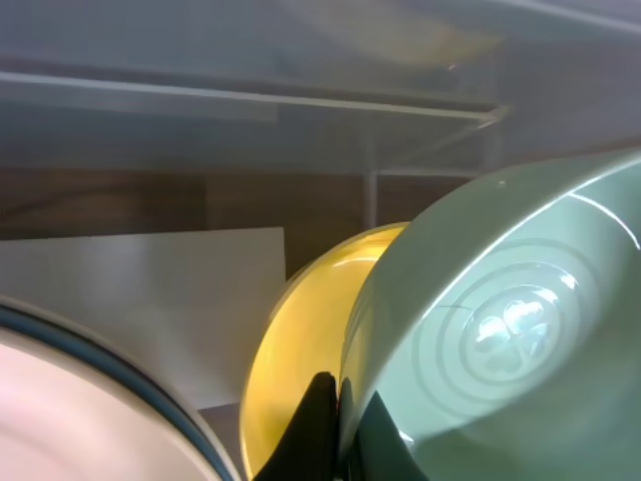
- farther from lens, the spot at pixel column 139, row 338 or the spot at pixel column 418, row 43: The spot at pixel column 418, row 43
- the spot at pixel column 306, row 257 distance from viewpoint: 19.2 centimetres
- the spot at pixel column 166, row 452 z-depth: 11.7 centimetres
